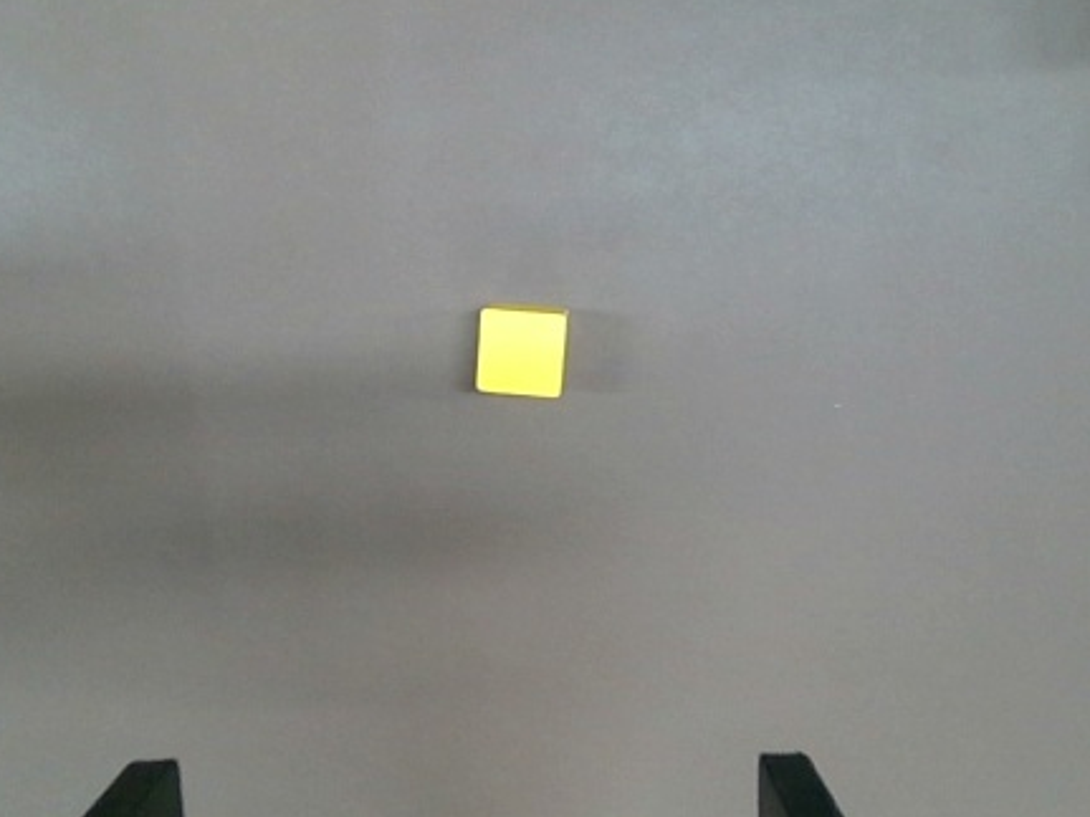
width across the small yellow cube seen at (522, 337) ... 5.0 centimetres.
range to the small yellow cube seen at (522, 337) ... 57.0 centimetres.
